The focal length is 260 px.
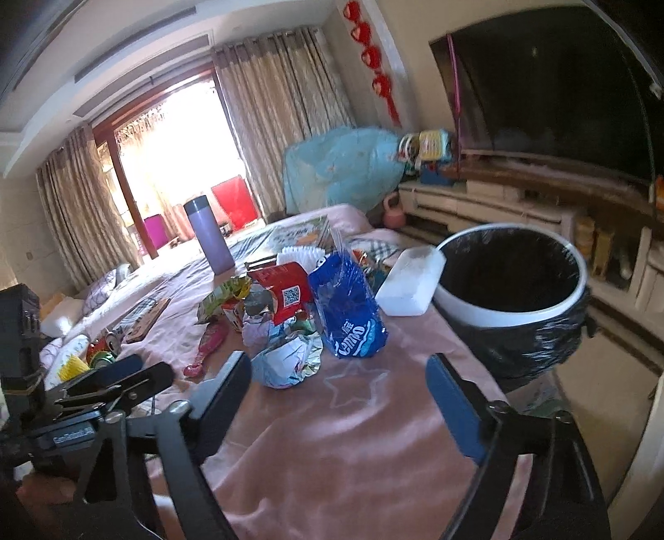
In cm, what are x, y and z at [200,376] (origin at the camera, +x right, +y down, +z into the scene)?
(-15.9, 10.7, 25.9)

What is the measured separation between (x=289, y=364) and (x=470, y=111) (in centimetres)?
136.8

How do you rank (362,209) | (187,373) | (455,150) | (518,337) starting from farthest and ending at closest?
(362,209) > (455,150) > (187,373) > (518,337)

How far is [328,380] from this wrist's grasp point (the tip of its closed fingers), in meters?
0.09

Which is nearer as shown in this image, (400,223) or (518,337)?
(518,337)

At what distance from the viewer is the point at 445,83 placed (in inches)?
35.15

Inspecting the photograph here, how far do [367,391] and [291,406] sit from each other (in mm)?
63

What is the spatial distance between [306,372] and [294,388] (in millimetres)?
18

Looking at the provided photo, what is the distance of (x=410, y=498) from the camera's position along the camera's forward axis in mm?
106

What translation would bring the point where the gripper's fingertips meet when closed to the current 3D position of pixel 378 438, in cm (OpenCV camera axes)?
(2.8, 6.5, 1.8)

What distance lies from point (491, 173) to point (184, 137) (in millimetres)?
2562

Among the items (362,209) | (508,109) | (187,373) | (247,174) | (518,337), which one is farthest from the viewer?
(247,174)

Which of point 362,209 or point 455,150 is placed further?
point 362,209

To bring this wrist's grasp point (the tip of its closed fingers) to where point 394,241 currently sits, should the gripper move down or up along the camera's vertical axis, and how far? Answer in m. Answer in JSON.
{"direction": "up", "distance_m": 0.105}

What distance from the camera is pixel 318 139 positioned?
1712 mm

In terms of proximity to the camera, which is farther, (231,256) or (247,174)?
(247,174)

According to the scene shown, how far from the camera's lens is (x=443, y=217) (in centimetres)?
121.3

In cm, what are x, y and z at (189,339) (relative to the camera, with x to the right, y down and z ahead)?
(-21.8, 8.0, 33.1)

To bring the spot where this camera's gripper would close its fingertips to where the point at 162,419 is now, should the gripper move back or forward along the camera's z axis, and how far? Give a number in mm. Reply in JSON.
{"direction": "back", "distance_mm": 69}

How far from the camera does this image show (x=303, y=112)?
1.77 meters

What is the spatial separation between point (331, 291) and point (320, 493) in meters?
0.14

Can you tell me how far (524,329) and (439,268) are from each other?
0.11m

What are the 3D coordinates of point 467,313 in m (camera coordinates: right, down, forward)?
(0.115, 0.024, 0.202)

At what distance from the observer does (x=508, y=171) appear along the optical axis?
2.557 ft

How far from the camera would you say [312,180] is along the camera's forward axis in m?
1.62

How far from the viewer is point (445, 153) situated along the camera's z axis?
3.625 ft

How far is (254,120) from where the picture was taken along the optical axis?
1680mm
